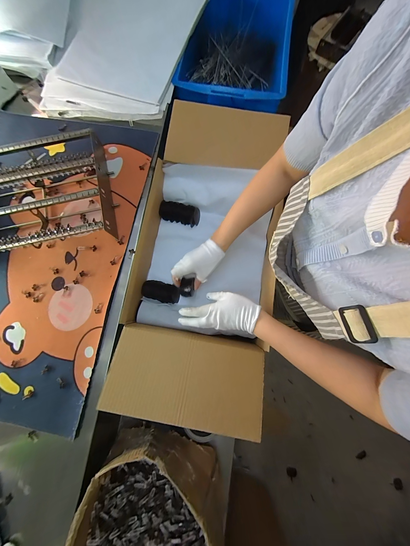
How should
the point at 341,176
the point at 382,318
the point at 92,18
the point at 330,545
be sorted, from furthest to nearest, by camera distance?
the point at 330,545
the point at 92,18
the point at 341,176
the point at 382,318

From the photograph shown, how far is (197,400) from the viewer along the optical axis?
1.181ft

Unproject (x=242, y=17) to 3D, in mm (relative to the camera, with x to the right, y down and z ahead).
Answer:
(119, -812, 610)

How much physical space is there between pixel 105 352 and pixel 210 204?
0.44 m

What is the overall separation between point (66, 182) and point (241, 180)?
0.42 metres

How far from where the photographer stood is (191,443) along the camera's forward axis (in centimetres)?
45.3

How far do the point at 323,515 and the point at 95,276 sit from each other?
6.163 ft

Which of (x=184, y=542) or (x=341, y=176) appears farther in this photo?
(x=184, y=542)

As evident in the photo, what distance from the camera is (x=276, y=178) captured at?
0.38m

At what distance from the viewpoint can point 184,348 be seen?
39.3 centimetres

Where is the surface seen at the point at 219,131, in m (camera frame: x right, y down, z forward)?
(0.037, -0.365, 0.495)

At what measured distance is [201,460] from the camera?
43.5cm

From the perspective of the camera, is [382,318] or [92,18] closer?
[382,318]

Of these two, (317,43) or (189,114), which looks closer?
(189,114)

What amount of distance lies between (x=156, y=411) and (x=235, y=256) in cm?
39.4

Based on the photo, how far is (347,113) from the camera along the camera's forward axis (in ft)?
0.61

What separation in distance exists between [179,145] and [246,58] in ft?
1.51

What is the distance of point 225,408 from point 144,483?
28.3 cm

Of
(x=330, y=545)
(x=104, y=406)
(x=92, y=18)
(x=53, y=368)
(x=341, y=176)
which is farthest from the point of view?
(x=330, y=545)

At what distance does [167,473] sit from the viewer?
13.93 inches

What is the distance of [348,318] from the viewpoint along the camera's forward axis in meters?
0.20

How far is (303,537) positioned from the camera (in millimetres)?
1086

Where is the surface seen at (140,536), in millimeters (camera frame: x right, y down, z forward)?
(-135, 549, 401)
